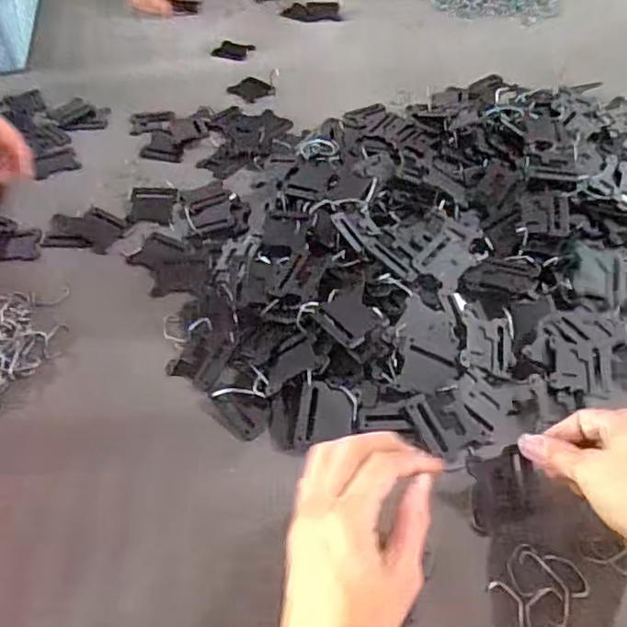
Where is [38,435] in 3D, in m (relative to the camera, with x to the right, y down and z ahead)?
(-0.204, 0.090, 0.454)

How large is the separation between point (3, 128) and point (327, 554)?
544mm

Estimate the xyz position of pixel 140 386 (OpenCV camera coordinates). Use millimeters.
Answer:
(-136, 57, 479)

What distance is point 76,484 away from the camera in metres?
0.42

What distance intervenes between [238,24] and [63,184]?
0.43m

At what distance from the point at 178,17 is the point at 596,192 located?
27.56 inches

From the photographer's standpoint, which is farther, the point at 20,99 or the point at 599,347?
the point at 20,99

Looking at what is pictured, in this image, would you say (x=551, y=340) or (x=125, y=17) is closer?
(x=551, y=340)

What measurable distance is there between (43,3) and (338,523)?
1.07m

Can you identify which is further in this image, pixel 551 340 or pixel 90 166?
pixel 90 166

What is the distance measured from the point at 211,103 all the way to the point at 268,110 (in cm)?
8.4

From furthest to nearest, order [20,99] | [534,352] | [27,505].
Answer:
[20,99]
[534,352]
[27,505]

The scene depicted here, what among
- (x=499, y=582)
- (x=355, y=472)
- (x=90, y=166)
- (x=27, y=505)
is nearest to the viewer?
(x=355, y=472)

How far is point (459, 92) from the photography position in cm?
77.8

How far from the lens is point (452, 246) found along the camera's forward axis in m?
0.54

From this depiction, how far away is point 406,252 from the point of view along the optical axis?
534 mm

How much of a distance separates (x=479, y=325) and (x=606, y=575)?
195mm

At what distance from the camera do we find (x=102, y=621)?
0.36 meters

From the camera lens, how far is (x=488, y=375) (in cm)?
46.9

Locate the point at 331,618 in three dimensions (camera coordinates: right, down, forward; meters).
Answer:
(0.009, 0.148, 0.296)

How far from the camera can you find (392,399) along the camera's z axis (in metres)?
0.45

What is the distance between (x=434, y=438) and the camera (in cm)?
43.6

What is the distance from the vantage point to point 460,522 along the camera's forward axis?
399mm
